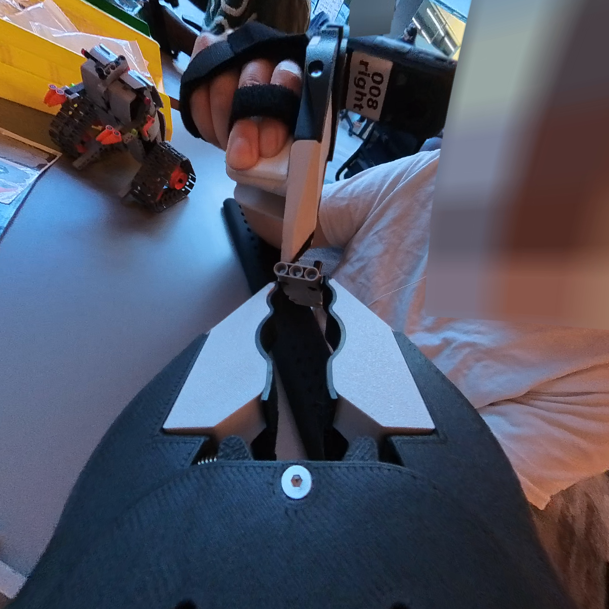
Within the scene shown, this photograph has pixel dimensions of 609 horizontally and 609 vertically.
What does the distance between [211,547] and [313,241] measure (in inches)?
17.30

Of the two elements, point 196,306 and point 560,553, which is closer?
point 196,306

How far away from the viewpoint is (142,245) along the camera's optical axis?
1.172 ft

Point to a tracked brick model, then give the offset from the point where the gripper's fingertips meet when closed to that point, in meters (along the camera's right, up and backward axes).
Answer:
[118, 132], offset (-0.215, 0.186, -0.144)

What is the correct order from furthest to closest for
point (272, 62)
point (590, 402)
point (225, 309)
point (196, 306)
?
point (225, 309)
point (196, 306)
point (590, 402)
point (272, 62)

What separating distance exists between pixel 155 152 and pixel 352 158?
184.7 centimetres

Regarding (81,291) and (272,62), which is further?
(81,291)

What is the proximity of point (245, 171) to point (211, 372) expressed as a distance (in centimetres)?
11.7

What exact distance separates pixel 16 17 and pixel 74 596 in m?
0.70

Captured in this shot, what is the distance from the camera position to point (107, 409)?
0.24 metres

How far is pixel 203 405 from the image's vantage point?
69 millimetres

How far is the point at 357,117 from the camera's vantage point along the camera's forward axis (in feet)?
13.60

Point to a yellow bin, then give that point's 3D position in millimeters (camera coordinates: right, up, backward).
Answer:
(39, 66), at (-357, 322, -345)

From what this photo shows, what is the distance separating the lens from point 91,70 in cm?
28.4

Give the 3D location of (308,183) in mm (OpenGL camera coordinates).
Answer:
(2, 64, -135)

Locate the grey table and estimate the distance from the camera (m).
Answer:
(99, 329), 0.273 m

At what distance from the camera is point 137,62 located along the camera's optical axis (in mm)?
454

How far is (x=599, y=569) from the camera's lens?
5.337ft

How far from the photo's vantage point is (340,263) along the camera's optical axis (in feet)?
1.47

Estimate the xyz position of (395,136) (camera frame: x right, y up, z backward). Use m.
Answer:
(0.551, 1.021, -1.553)
